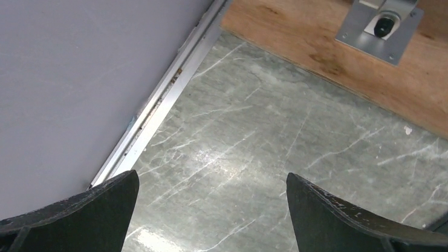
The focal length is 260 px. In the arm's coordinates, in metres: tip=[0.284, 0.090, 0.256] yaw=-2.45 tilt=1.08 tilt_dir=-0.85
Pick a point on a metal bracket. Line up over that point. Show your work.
Metal bracket: at (382, 21)
Spot straight below the gripper: (225, 190)
Error right in the image ≈ 0.214 m
Error up in the image ≈ 0.228 m
Image right, in the arm's axes = (cos(yaw), sin(yaw)) = (cos(-2.45), sin(-2.45)) = (-0.770, -0.638)
Image up, in the arm's axes = (-sin(yaw), cos(yaw)) = (0.638, -0.770)
Move = error right · image right + error up · image up = 0.214 · (-0.770, -0.638) + 0.228 · (0.638, -0.770) = (-0.019, -0.312) m
New position = tip + move = (0.284, 0.090) + (-0.019, -0.312) = (0.265, -0.222) m
Distance to move = √((-0.019)² + (-0.312)²) = 0.313 m
Lined up before moving (within 0.02 m)? 0.313 ≥ 0.02, so no
